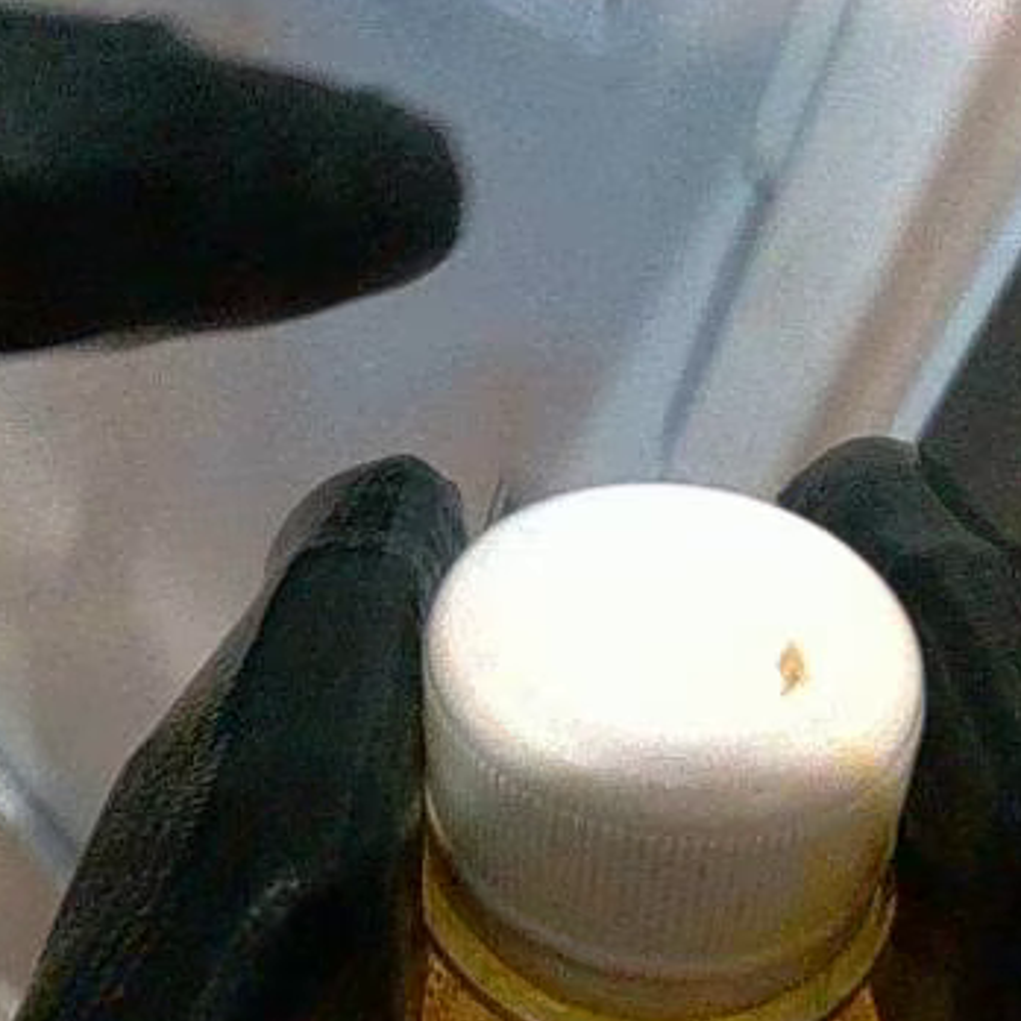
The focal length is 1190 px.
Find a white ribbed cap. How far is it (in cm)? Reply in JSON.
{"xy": [673, 702], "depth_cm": 6.1}
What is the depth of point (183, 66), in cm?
8.8
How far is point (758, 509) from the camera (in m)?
0.07
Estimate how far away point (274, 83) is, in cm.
9.6
